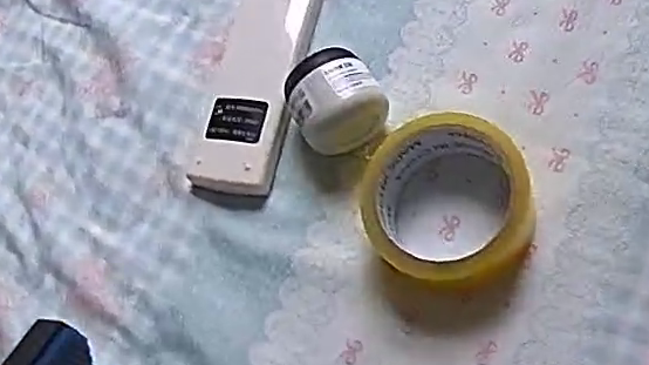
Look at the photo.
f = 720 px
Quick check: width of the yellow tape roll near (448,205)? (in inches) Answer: 3.8
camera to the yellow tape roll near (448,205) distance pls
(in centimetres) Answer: 43.1
